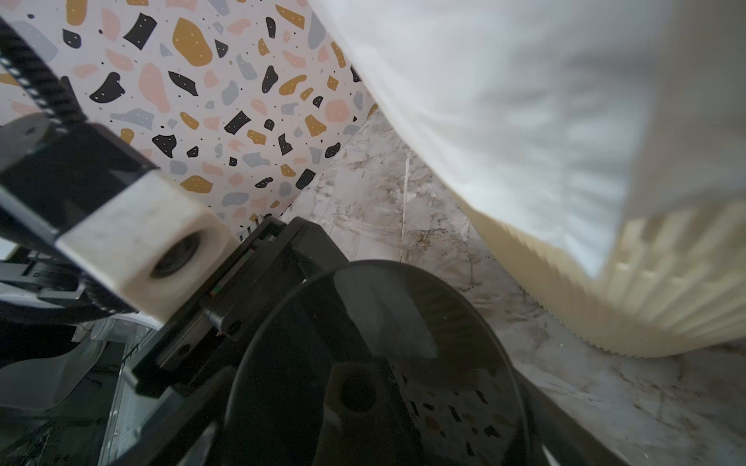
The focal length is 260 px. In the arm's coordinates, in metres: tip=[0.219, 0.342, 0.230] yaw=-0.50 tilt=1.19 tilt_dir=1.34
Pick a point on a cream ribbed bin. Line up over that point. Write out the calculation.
Cream ribbed bin: at (664, 305)
Where the gripper would land: (497, 417)
Gap right in the picture ≈ 0.098 m
Gap up in the picture ≈ 0.021 m
Picture right, in the arm's axes = (cos(yaw), sin(yaw)) = (cos(-0.50), sin(-0.50)) = (0.878, -0.479)
Picture up, in the arm's axes = (-sin(yaw), cos(yaw)) = (0.479, 0.878)
Move = gap right × picture right + gap up × picture up = 0.098 × (0.878, -0.479) + 0.021 × (0.479, 0.878) = (0.096, -0.029) m
New position = tip + move = (0.219, 0.342) + (0.096, -0.029) = (0.315, 0.313) m
Length of the move = √(0.096² + (-0.029)²) = 0.100 m
Lined up already (within 0.02 m)? 0.100 ≥ 0.02, so no
